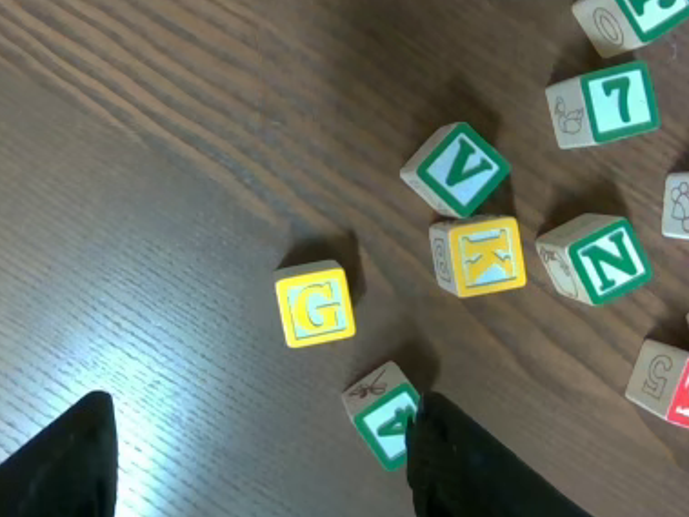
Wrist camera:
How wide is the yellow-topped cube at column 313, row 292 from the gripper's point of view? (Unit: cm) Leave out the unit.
3.0
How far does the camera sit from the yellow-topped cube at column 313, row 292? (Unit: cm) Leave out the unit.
25.1
